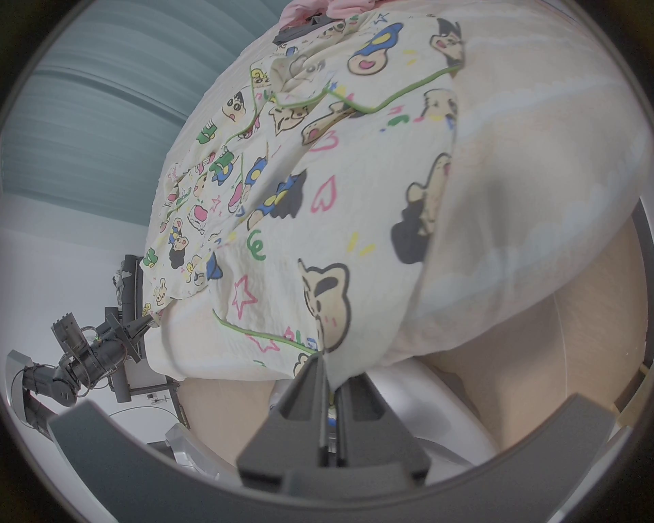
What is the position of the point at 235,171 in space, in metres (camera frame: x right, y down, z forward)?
(-0.103, -0.103, 0.174)

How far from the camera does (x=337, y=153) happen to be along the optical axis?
0.10m

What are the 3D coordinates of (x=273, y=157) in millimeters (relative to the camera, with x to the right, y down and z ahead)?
(-42, -84, 125)

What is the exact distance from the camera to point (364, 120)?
90 millimetres

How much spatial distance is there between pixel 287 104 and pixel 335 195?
0.362ft

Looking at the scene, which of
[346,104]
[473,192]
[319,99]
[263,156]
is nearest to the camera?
[473,192]

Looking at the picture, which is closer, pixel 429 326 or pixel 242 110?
pixel 429 326

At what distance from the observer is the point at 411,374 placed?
0.752 feet

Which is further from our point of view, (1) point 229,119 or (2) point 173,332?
(2) point 173,332

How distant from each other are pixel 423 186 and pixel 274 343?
0.12m

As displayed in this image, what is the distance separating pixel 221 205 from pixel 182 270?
13.7 cm

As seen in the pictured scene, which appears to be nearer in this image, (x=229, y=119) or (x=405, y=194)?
(x=405, y=194)

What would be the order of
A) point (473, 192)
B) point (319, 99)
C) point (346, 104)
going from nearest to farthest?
1. point (473, 192)
2. point (346, 104)
3. point (319, 99)

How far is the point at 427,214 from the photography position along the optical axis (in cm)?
6.9

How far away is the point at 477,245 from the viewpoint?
0.06 meters

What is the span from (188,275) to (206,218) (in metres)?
0.08

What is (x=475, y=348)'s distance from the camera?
0.34 metres

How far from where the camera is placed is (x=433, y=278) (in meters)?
0.07

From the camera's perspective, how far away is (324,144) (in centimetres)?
10.3

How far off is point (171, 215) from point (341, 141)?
0.37m

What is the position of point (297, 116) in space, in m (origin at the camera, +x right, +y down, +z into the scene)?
(-0.026, -0.132, 0.131)

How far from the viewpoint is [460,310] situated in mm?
68

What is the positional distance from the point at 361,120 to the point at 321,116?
0.03m
